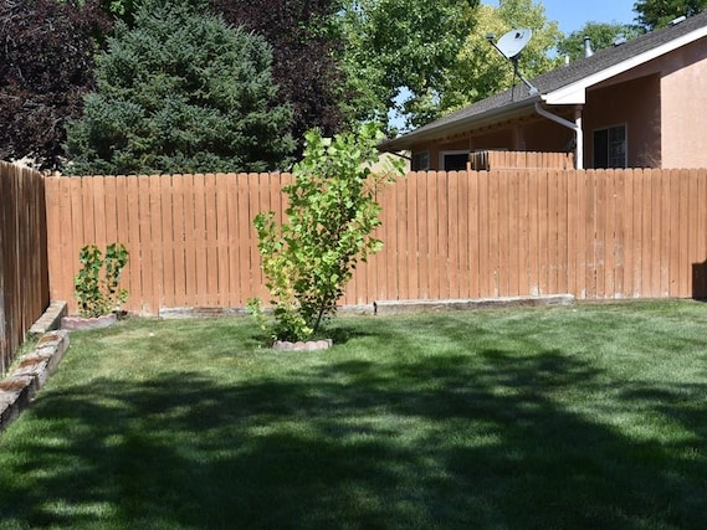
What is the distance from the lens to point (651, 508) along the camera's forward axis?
12.2ft

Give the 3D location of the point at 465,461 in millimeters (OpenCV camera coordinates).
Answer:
(555, 975, 4449)

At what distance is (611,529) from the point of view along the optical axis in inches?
138

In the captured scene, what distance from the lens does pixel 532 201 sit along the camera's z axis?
11.6m

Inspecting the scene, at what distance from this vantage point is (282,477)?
429 centimetres

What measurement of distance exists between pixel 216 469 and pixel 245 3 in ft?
59.4

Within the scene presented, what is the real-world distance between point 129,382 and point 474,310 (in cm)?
532

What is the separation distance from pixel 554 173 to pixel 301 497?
831 centimetres

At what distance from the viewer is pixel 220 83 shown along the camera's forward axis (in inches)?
659

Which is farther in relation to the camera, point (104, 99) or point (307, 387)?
point (104, 99)

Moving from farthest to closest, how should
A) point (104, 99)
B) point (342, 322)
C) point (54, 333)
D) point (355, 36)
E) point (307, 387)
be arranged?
1. point (355, 36)
2. point (104, 99)
3. point (342, 322)
4. point (54, 333)
5. point (307, 387)

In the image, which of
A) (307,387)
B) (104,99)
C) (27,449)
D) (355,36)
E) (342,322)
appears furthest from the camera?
(355,36)

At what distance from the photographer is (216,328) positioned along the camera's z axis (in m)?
9.91

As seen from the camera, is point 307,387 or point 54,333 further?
point 54,333

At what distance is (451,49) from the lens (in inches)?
1536

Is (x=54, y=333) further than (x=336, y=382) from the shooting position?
Yes

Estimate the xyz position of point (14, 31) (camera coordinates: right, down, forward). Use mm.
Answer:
(-7514, -5175, 20002)

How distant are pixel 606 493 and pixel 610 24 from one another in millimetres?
59041

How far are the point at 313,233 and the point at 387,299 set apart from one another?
3682 millimetres

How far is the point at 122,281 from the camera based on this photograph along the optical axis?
11270mm

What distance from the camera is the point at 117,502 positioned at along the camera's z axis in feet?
13.1

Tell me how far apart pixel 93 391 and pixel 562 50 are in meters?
57.3

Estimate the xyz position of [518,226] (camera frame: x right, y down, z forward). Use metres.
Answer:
(2.13, -0.50, 11.56)
